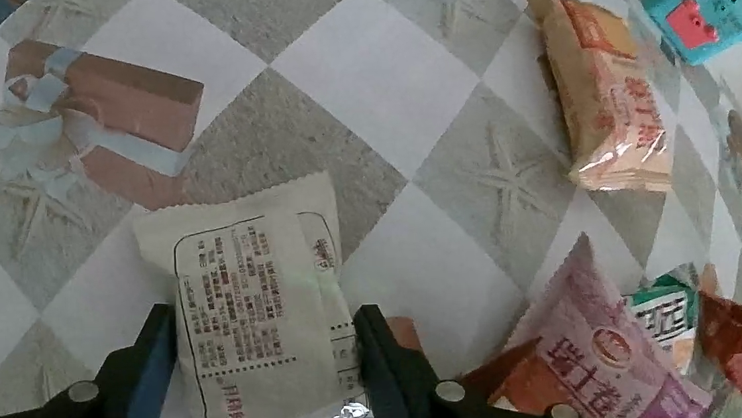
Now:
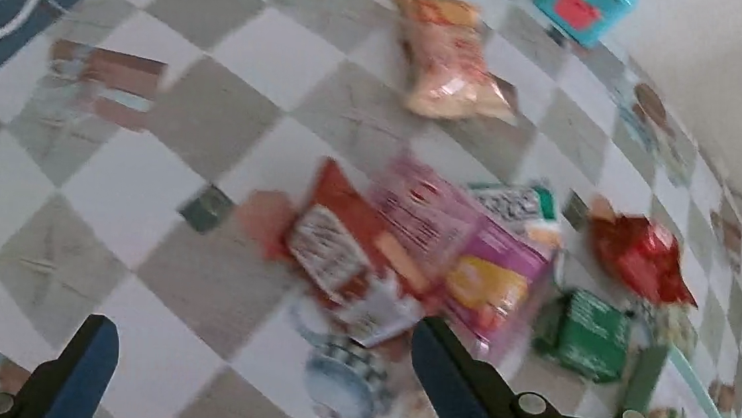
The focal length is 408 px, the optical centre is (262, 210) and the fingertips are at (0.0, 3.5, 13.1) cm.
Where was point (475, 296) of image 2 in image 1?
out of view
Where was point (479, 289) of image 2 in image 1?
out of view
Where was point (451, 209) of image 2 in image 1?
[638, 369]
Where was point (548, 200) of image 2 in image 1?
[692, 300]
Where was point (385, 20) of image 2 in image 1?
[517, 23]
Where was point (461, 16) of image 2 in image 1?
[623, 40]
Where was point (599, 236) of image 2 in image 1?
[708, 319]
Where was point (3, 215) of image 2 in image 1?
out of view
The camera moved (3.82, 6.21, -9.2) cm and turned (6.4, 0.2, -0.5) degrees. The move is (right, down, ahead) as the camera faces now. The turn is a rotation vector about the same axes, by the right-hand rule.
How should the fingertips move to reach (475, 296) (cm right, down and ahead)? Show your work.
Same point in image 1: out of view, so can't triangulate
Depth ≈ 15.6 cm
Right of the camera ≈ 9.2 cm
Down from the camera ≈ 3.7 cm
From the fingertips = (right, down, depth) - fingertips = (9.2, 3.7, 15.6) - (0.0, 3.5, 13.1) = (9.2, 0.2, 2.5) cm
Would the fingertips close on that exact spot? no
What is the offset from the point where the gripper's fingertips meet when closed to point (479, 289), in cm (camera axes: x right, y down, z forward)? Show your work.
Same point in image 1: out of view, so can't triangulate
Depth ≈ 15.5 cm
Right of the camera ≈ 9.4 cm
Down from the camera ≈ 3.4 cm
From the fingertips = (right, down, depth) - fingertips = (9.4, 3.4, 15.5) - (0.0, 3.5, 13.1) = (9.4, -0.1, 2.4) cm
Would the fingertips close on that exact spot? no
